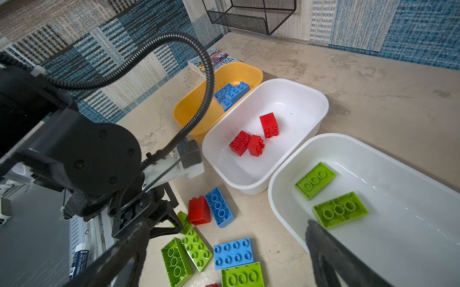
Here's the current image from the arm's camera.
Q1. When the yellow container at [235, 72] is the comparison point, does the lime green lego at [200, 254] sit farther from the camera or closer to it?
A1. closer

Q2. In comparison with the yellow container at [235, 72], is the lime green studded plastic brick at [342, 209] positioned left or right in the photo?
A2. right

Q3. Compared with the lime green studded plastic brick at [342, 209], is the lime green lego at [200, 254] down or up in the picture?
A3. down

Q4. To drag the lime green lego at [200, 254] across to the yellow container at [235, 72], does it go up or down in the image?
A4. up

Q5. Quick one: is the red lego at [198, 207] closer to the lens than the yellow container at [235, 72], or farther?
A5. closer

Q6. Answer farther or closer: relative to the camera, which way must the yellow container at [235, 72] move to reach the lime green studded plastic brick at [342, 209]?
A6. closer

